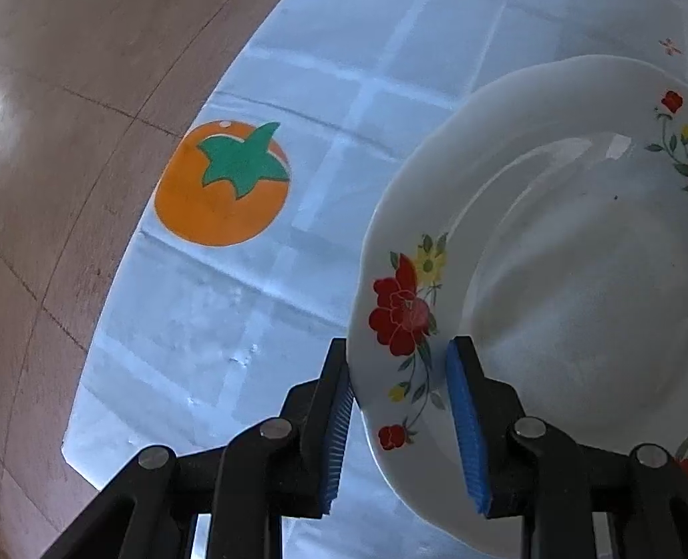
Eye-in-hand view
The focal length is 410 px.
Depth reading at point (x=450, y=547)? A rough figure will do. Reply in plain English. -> I'd say 7 inches.
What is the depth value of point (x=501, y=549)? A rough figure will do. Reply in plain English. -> 4 inches or so.
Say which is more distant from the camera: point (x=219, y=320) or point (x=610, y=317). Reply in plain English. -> Point (x=219, y=320) is the more distant one.
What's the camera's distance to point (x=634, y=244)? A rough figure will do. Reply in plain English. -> Maybe 5 inches.
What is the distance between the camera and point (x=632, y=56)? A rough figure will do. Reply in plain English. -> It's roughly 8 inches from the lens.
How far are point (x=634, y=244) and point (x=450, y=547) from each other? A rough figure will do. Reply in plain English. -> Best guess: 6 inches.
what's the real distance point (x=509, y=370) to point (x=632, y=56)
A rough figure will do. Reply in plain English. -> Straight line: 10 inches.
